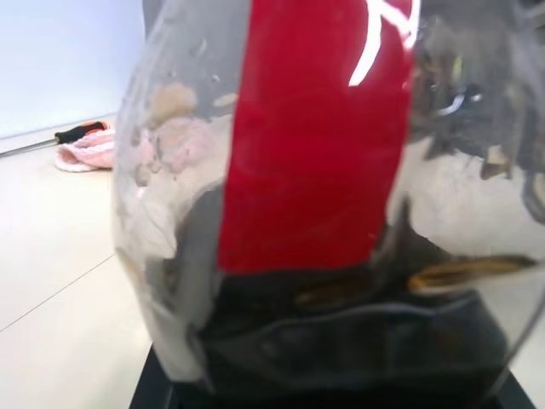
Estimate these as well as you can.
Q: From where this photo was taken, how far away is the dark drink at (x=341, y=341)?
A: 0.07 meters
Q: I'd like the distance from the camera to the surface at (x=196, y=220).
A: 0.14 meters
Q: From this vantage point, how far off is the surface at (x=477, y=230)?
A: 0.14 meters
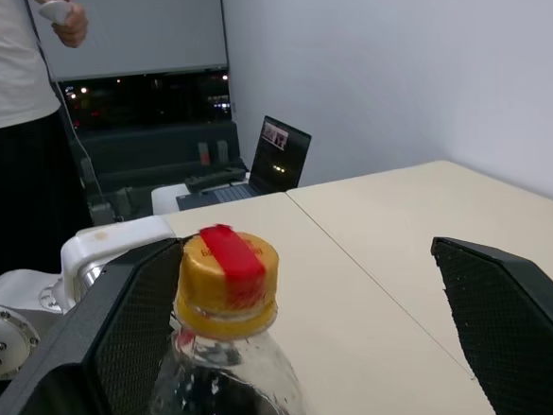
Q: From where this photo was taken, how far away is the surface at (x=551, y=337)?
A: 0.06 meters
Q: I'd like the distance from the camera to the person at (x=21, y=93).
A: 0.81 meters
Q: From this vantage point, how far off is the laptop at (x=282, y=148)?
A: 0.90 meters
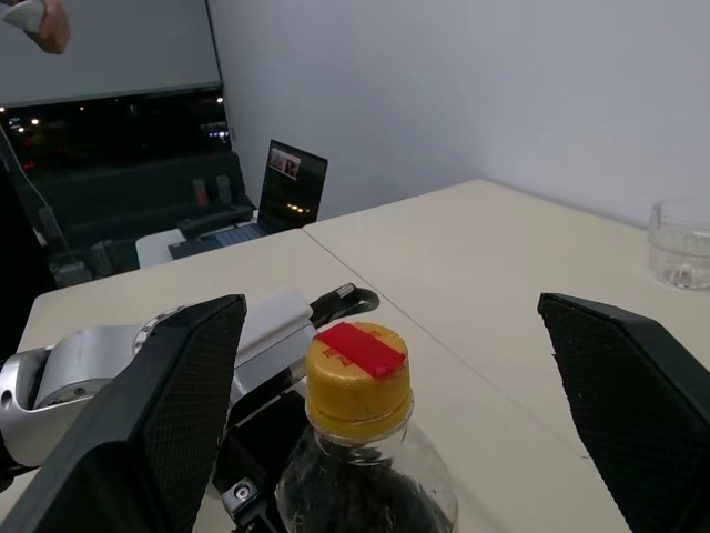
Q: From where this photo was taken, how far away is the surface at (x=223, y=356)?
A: 0.09 meters
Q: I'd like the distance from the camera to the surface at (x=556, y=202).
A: 0.68 meters
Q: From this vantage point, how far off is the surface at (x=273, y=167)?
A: 0.92 meters
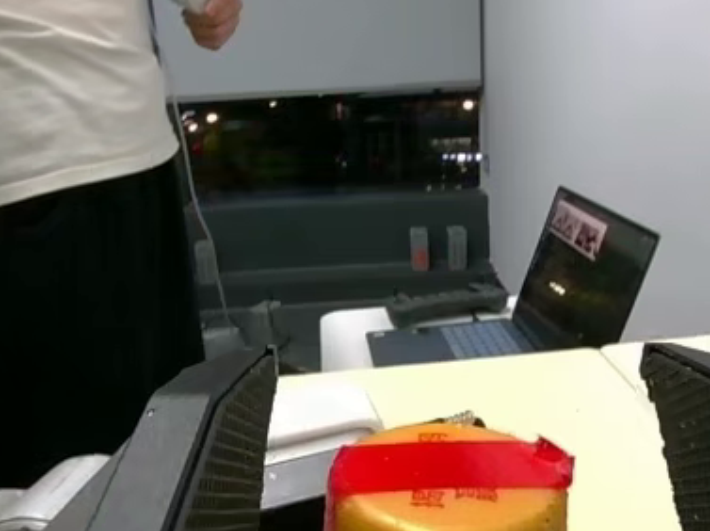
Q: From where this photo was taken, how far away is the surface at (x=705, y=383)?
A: 0.08 meters
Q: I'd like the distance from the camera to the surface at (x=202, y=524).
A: 0.07 meters
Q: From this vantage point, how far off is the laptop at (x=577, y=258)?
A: 0.88 meters
